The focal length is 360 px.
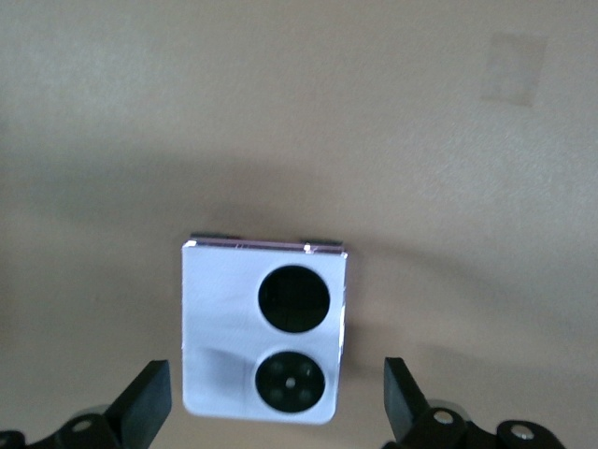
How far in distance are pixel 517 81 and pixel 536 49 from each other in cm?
1.5

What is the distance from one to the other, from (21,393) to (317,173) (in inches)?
7.65

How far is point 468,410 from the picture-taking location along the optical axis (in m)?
0.18

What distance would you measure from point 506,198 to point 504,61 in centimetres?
6.0

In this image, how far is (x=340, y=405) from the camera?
18.6cm

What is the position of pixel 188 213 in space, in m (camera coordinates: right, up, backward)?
(-0.055, 0.007, -0.175)

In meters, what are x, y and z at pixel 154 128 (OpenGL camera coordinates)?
(-0.069, 0.047, -0.168)

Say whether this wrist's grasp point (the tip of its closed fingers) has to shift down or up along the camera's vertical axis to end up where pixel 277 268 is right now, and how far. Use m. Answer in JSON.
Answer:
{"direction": "up", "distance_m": 0.044}

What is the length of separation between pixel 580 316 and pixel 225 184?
181mm

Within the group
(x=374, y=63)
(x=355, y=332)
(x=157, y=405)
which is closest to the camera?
(x=157, y=405)

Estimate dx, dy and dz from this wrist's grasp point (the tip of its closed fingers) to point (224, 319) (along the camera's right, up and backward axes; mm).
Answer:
(-25, 21, -1)

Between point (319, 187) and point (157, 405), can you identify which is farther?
point (319, 187)

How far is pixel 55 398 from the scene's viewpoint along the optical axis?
0.628 ft

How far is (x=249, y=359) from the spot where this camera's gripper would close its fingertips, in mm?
14

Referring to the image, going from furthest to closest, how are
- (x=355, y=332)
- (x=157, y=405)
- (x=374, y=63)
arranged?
(x=355, y=332) > (x=374, y=63) > (x=157, y=405)

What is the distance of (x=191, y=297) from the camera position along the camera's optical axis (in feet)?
0.54

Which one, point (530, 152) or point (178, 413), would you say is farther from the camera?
point (178, 413)

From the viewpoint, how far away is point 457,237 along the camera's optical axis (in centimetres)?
16.9

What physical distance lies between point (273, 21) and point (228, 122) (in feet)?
0.16

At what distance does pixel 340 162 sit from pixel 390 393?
99 millimetres

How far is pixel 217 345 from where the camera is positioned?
168mm

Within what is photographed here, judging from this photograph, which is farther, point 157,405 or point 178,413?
point 178,413

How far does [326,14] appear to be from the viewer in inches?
6.20

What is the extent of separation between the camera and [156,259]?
179 millimetres

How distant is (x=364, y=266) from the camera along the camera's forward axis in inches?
6.86

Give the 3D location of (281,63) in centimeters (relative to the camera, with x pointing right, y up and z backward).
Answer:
(-0.9, 7.4, -16.1)

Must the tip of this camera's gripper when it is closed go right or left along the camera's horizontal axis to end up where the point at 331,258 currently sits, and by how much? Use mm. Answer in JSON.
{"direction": "right", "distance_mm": 23}
